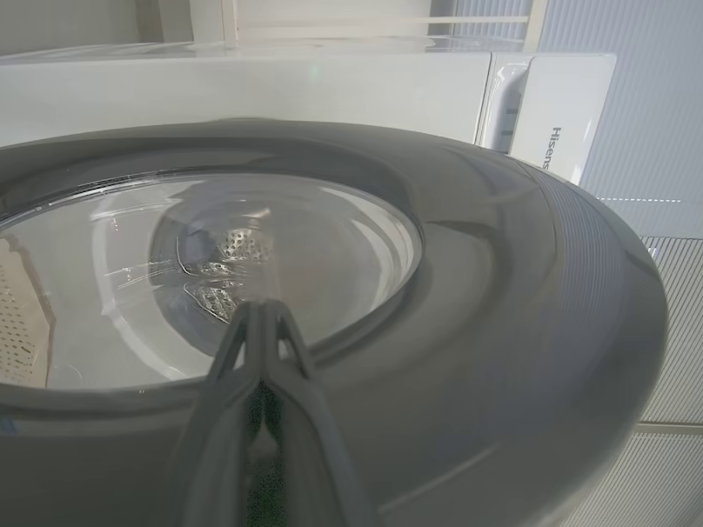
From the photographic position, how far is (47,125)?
16.71 inches

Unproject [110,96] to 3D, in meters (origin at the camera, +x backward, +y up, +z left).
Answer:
(-0.410, 0.180, 0.258)

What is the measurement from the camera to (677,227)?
1353 millimetres

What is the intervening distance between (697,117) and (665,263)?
0.391m

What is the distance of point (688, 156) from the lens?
125.7 cm

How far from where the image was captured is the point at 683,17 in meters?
1.098

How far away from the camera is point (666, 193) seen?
1307 mm

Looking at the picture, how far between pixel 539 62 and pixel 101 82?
16.92 inches

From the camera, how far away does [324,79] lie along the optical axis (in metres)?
0.412

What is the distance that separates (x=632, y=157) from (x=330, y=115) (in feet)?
3.759

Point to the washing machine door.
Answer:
(500, 281)

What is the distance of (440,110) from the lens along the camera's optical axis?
42.4 centimetres

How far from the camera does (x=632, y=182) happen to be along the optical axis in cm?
129.2

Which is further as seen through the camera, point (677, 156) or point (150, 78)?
point (677, 156)

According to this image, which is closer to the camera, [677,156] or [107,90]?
[107,90]

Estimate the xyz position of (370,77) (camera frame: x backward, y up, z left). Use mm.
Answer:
(-410, 179, -18)

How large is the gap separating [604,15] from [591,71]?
914 mm
